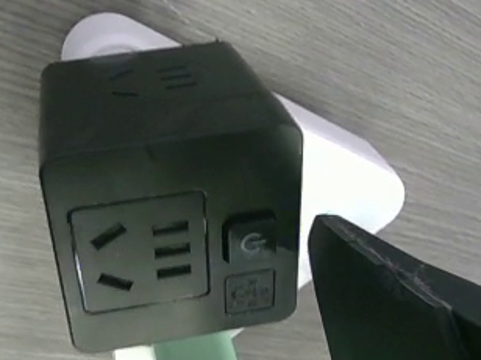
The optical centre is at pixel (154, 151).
position of the black cube-shaped plug wrt camera, x right, y down, z forward, units centimetres? Answer: (0.4, 0.1, 12.6)
